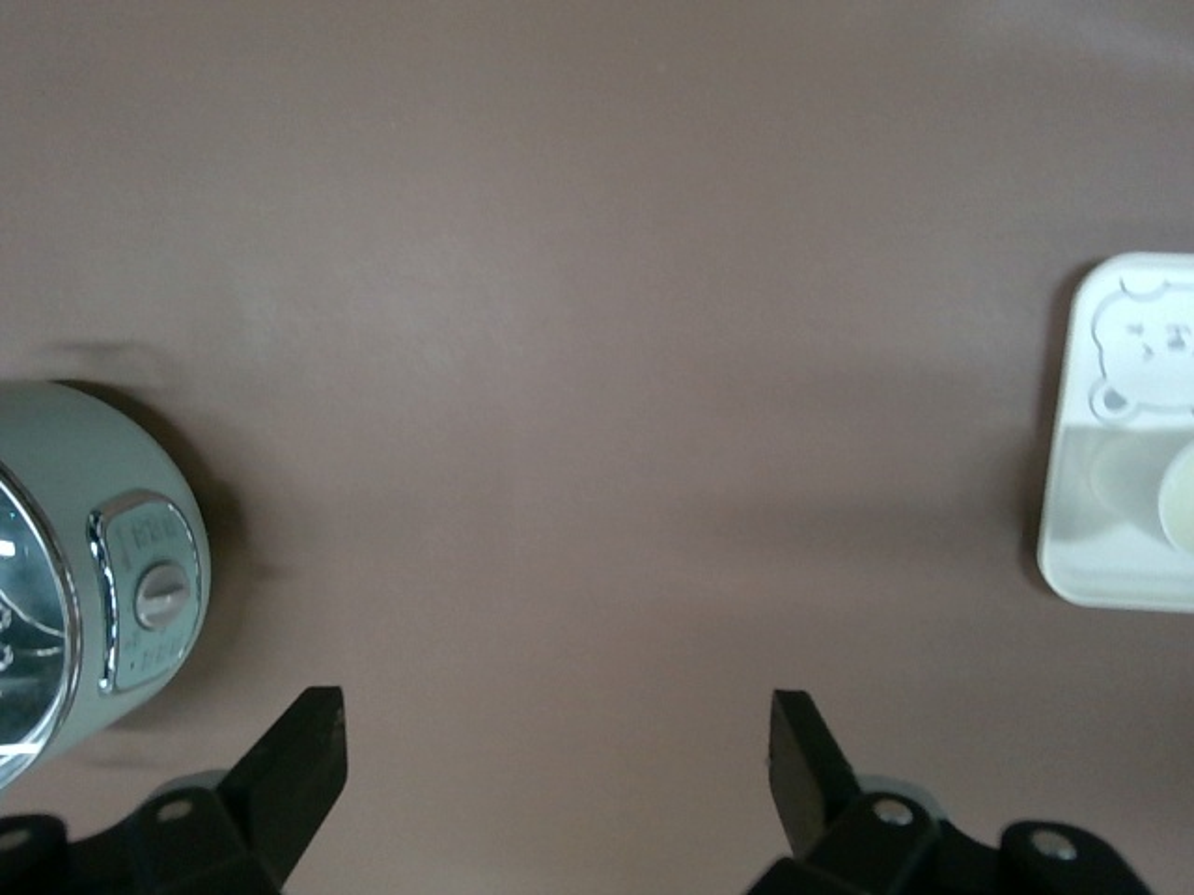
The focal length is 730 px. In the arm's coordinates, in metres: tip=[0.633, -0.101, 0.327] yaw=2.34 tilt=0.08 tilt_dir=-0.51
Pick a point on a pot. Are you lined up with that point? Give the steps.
Pot: pixel (84, 560)
Where the gripper would land: (626, 492)
Gap right in the image ≈ -0.295 m
Gap up in the image ≈ -0.015 m
Image right, in the arm's axes = (cos(yaw), sin(yaw)) = (cos(2.34), sin(2.34)) = (-0.696, 0.718)
Image up, in the arm's axes = (-sin(yaw), cos(yaw)) = (-0.718, -0.696)
Move = gap right · image right + gap up · image up = -0.295 · (-0.696, 0.718) + (-0.015) · (-0.718, -0.696) = (0.216, -0.201) m
Target = tip + move = (0.633, -0.101) + (0.216, -0.201) = (0.849, -0.302) m
Distance to move = √(0.216² + (-0.201)²) = 0.295 m
Lined up (within 0.02 m)? 0.295 ≥ 0.02, so no
